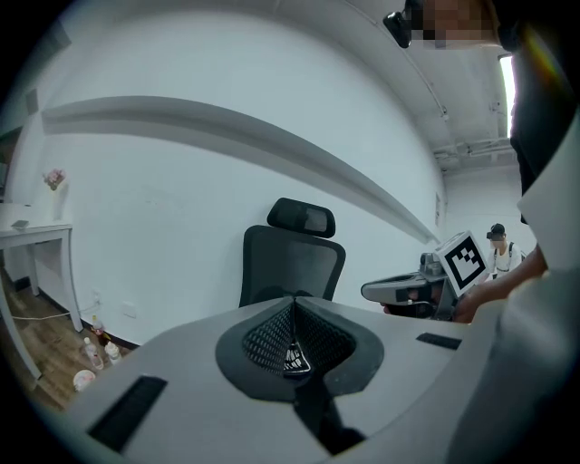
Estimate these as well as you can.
**Question:** Is the gap between the camera and pixel (212, 205) smaller than 1000 millimeters?
**Answer:** yes

**Question:** Quick one: depth of the chair @ (292, 262)? Roughly is fine. Reply in plain English.
**Answer:** Maybe 650 millimeters.

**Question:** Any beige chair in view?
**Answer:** no

